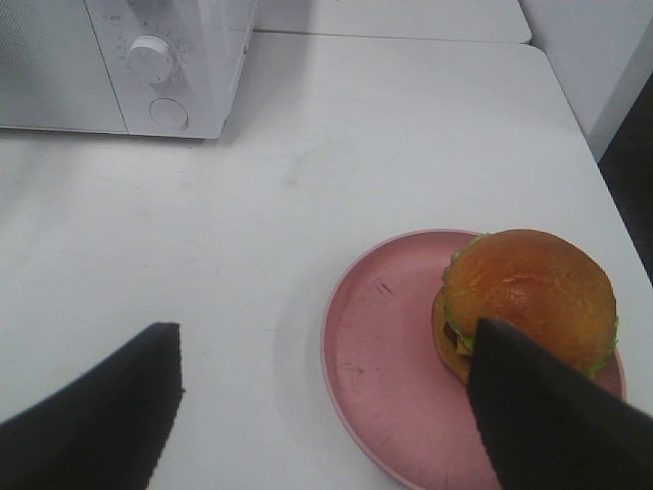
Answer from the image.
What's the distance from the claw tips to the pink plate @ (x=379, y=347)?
26.4 cm
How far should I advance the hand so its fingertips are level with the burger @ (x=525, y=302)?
14.5 cm
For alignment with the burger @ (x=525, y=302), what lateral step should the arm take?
Right: 11.2 cm
